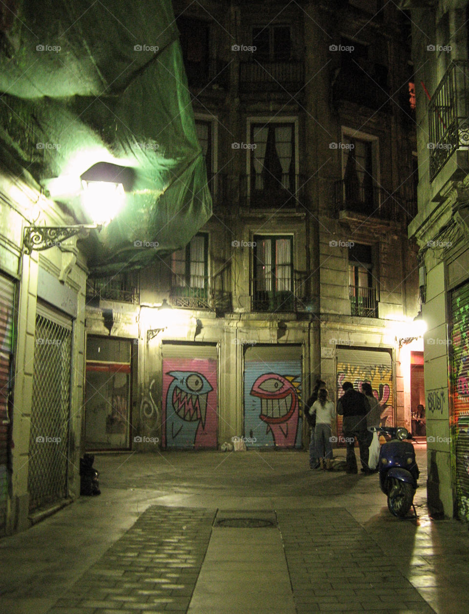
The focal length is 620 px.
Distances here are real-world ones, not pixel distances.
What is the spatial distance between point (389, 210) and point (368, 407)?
11.7 metres

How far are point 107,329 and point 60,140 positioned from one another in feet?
42.8

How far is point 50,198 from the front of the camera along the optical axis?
7574mm

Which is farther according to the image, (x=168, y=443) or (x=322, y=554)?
(x=168, y=443)

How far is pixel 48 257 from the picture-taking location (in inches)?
309

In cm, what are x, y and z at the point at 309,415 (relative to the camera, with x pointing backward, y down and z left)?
(-1334, 234, -162)

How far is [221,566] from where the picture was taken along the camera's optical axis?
541cm

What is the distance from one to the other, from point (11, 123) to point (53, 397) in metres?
3.95

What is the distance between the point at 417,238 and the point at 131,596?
6795 mm

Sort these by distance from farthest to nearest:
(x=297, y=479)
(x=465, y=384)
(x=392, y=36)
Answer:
(x=392, y=36) > (x=297, y=479) > (x=465, y=384)

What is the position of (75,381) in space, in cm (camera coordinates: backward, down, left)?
(-917, 110, 235)

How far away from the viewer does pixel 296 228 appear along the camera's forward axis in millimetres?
21641

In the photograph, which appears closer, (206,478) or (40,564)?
(40,564)

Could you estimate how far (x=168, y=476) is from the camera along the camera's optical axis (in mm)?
12312

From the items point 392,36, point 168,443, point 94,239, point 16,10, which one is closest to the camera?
point 16,10

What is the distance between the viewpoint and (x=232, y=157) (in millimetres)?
21875

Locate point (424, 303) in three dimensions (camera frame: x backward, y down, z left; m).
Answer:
(-9.22, -0.05, -2.83)

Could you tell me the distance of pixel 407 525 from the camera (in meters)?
7.34

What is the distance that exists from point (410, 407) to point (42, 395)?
17.0 metres

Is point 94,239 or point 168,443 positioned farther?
point 168,443

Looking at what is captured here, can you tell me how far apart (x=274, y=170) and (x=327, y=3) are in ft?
21.2

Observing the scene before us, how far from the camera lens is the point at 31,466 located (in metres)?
7.43

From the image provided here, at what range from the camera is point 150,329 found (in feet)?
66.2
